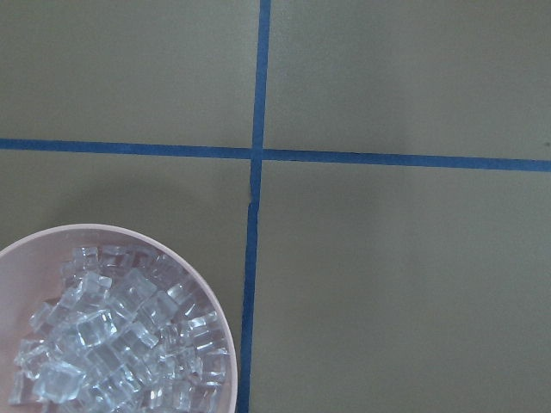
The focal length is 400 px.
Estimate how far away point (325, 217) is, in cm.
35.8
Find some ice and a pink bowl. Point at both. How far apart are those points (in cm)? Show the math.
Ice: pixel (58, 383), depth ≈ 29.9 cm
Pink bowl: pixel (31, 261), depth ≈ 29.1 cm
Offset in the image plane ≈ 9.4 cm
Depth offset = 29.9 − 29.1 = 0.8 cm
Straight-line distance = √(offset in the image plane² + depth offset²) = √(9.4² + 0.8²) = 9.4 cm
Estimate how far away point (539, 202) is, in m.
0.355
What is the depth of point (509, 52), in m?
0.365
